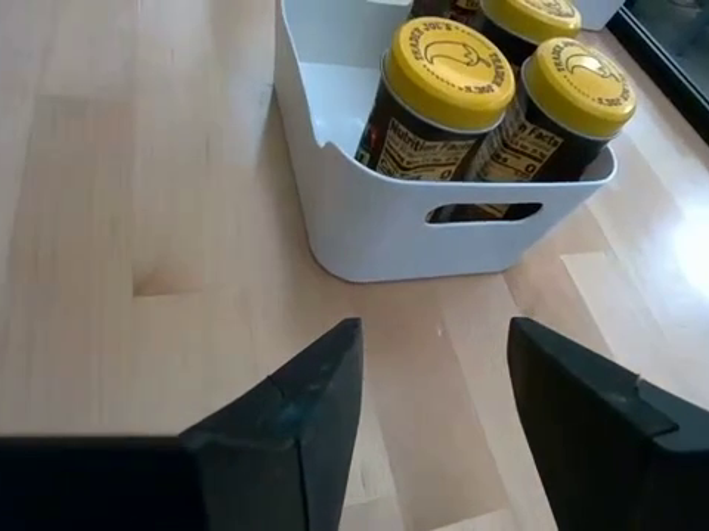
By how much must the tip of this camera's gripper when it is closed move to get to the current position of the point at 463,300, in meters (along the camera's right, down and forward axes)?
(0.038, 0.000, 0.142)

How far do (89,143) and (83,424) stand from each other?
14.6 cm

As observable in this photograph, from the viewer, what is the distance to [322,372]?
0.254 feet

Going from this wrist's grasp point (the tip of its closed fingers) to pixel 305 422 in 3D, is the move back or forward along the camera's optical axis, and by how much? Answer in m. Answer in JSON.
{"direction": "back", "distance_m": 0.046}

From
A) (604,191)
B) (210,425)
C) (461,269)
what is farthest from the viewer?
(604,191)

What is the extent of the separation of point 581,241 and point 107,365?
0.887 feet

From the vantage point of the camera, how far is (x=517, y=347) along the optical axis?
9.9 centimetres

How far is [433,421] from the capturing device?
8.17 inches

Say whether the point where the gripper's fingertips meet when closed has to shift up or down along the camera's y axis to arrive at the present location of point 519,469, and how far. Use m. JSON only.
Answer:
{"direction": "down", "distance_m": 0.070}

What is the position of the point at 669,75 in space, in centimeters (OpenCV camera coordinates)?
(31.7, -19.1, 45.5)

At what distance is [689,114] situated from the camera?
0.438m

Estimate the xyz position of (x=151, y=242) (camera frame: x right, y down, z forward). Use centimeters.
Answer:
(-9.3, -1.1, 22.9)

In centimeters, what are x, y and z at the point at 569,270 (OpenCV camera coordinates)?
(13.0, 0.3, 28.1)

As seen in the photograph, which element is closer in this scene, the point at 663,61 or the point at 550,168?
the point at 550,168

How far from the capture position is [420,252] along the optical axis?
0.725 ft

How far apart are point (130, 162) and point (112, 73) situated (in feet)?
0.246

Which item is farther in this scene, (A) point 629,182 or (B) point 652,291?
(A) point 629,182

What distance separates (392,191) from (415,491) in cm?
11.8

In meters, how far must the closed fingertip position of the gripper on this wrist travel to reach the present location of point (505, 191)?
0.101

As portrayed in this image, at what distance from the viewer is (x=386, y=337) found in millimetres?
227

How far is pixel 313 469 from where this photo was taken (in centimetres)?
6.5

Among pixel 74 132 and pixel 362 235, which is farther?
pixel 74 132

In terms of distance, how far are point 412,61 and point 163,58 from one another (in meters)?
0.212

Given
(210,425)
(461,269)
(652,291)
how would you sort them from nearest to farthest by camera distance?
(210,425) < (461,269) < (652,291)

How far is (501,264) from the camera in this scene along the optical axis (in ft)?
0.836

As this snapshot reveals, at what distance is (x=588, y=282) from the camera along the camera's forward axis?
0.279 m
